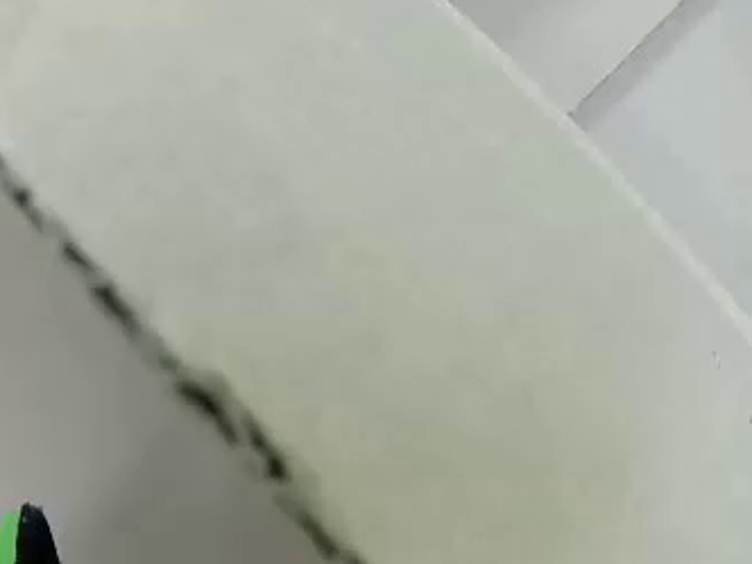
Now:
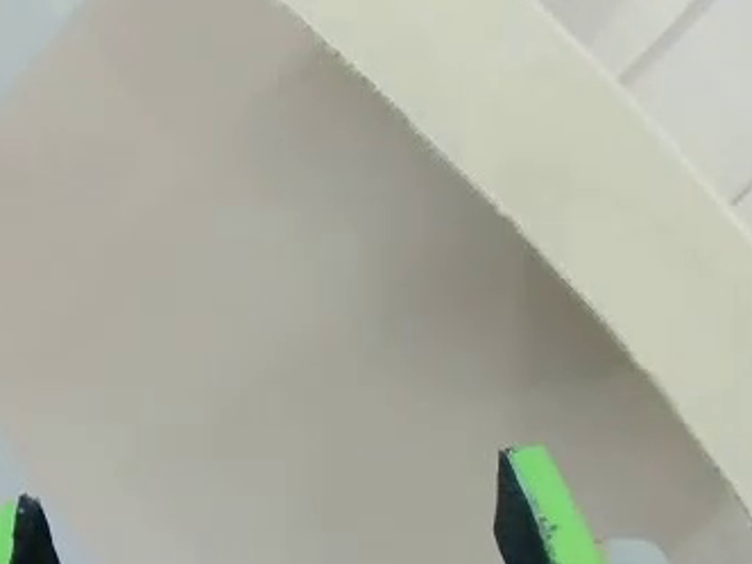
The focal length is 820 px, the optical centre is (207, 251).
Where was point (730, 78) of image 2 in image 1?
[719, 160]
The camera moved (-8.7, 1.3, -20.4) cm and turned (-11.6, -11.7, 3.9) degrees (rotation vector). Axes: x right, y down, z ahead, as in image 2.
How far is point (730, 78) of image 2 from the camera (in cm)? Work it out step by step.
Match in image 1: (719, 160)
Lens distortion: too large to triangulate
Depth ≈ 37.9 cm
